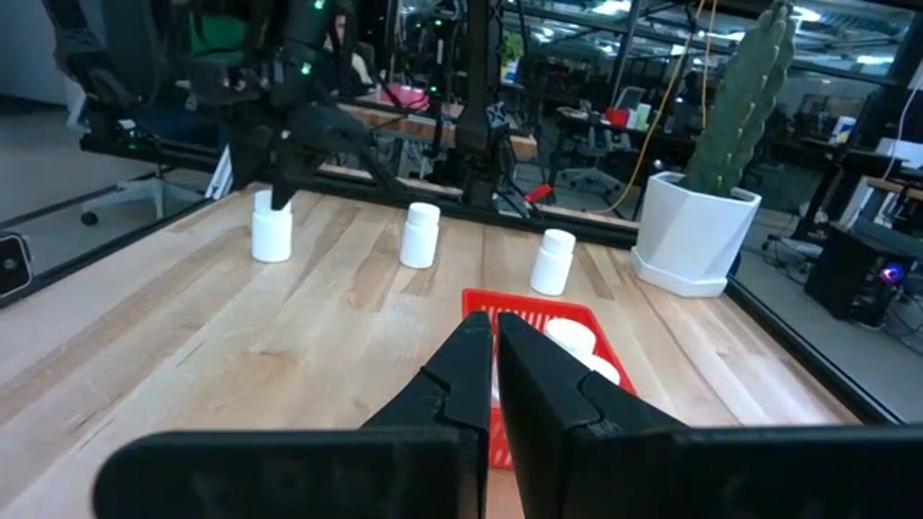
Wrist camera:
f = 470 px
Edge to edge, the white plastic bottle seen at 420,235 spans 4.2 cm.
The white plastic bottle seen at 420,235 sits 54.6 cm from the camera.
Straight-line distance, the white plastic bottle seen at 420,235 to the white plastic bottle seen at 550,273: 15.6 cm.
